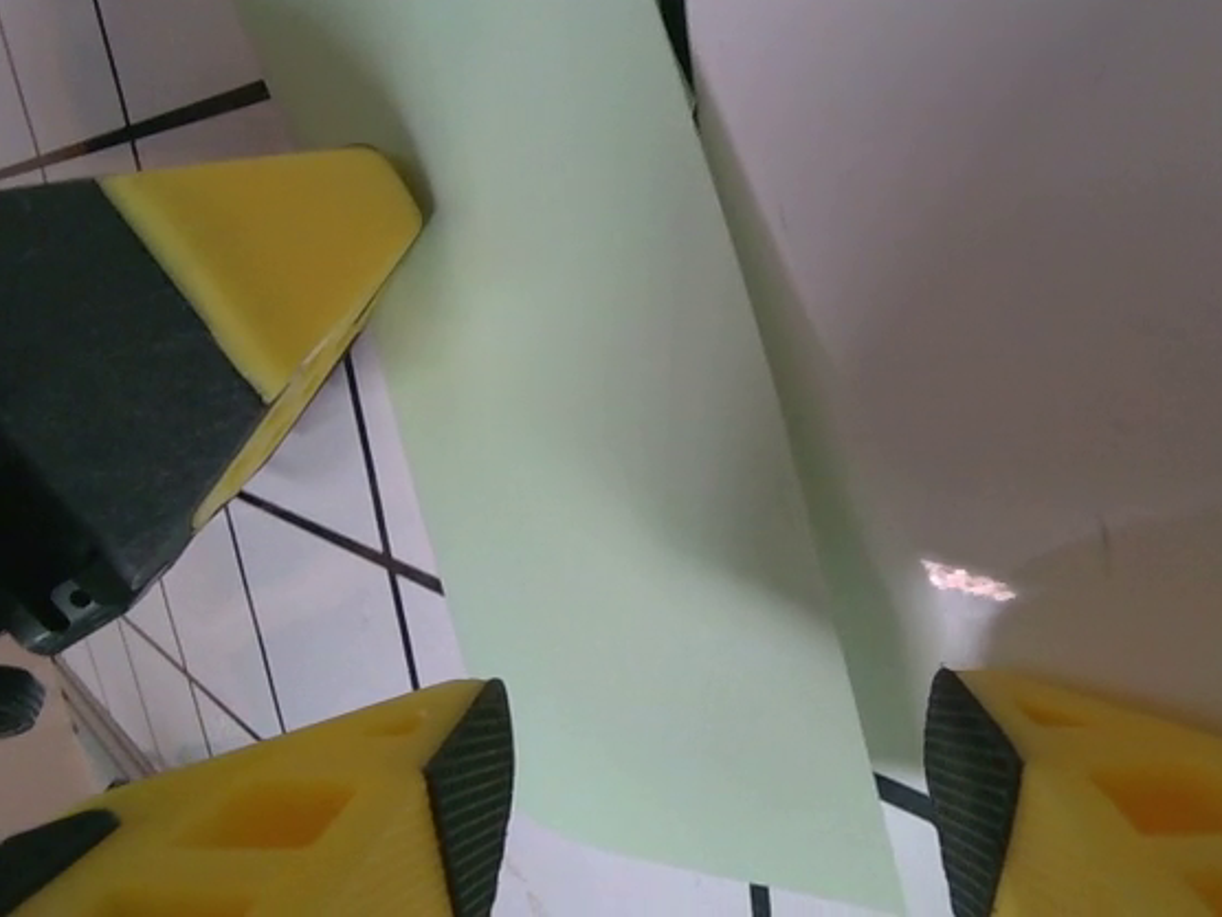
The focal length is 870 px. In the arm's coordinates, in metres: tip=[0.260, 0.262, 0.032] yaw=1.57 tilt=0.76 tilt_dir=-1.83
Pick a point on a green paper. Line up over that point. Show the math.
Green paper: at (453, 16)
Going straight down, the gripper lands at: (832, 638)
Error right in the image ≈ -0.065 m
Error up in the image ≈ 0.078 m
Image right, in the arm's axes = (cos(yaw), sin(yaw)) = (cos(1.57), sin(1.57)) = (0.001, 1.000)
Image up, in the arm's axes = (-sin(yaw), cos(yaw)) = (-1.000, 0.001)
Move = error right * image right + error up * image up = -0.065 * (0.001, 1.000) + 0.078 * (-1.000, 0.001) = (-0.078, -0.065) m
New position = tip + move = (0.260, 0.262) + (-0.078, -0.065) = (0.182, 0.197) m
Length of the move = sqrt((-0.078)^2 + (-0.065)^2) = 0.102 m
Lined up to begin with (within 0.02 m)? 0.102 >= 0.02, so no
